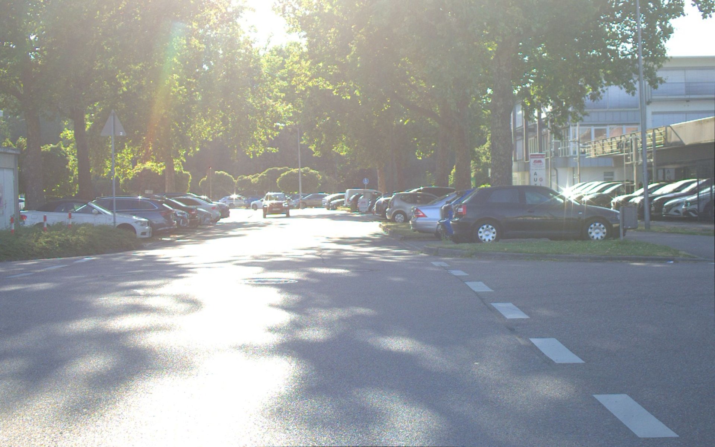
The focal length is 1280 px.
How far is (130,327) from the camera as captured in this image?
1318cm

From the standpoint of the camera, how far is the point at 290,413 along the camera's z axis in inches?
342

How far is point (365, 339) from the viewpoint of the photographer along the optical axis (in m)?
12.4

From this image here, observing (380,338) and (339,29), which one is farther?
(339,29)

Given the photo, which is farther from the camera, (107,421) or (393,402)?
(393,402)

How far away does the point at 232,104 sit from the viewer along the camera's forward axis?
261 feet

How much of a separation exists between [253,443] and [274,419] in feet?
2.54

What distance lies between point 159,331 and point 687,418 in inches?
237

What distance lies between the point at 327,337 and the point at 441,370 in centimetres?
215

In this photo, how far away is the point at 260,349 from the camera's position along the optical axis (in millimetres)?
11709

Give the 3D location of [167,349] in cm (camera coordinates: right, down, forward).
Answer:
(-171, 118, 1160)

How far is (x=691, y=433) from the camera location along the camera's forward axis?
26.6ft

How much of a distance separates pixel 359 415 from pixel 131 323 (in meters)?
5.44

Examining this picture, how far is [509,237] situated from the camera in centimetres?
2932

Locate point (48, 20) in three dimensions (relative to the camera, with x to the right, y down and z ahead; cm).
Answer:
(-998, -642, 4160)

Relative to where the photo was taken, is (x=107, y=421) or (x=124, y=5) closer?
(x=107, y=421)

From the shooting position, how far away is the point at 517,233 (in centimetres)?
2929

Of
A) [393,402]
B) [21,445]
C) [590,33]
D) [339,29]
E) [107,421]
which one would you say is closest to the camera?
[21,445]

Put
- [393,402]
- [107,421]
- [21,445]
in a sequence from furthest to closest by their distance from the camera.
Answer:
[393,402] > [107,421] > [21,445]

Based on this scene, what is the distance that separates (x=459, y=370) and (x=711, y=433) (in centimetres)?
289

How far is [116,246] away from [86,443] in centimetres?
2678

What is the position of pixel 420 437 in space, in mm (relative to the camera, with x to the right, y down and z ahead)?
(410, 1354, 7967)

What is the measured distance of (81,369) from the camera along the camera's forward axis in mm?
10593
